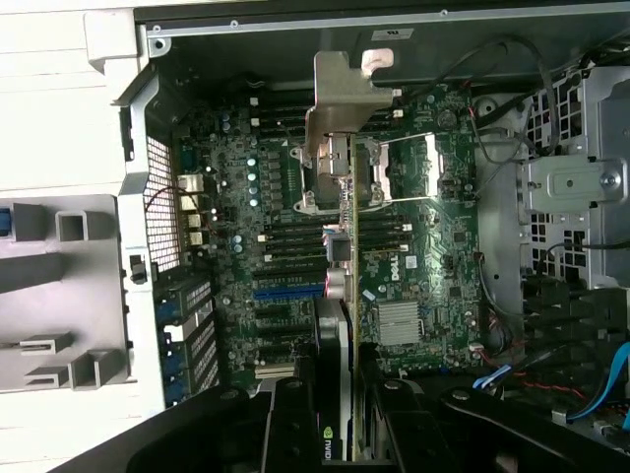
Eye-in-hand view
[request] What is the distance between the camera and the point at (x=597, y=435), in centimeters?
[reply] 33.6 centimeters.
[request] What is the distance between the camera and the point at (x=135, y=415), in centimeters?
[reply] 43.2 centimeters.
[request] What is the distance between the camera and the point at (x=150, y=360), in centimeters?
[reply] 25.8 centimeters.
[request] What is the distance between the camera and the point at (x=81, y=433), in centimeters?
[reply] 43.3 centimeters.
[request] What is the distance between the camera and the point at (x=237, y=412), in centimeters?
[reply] 9.5 centimeters.
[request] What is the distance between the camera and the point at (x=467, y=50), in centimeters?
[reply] 32.7 centimeters.
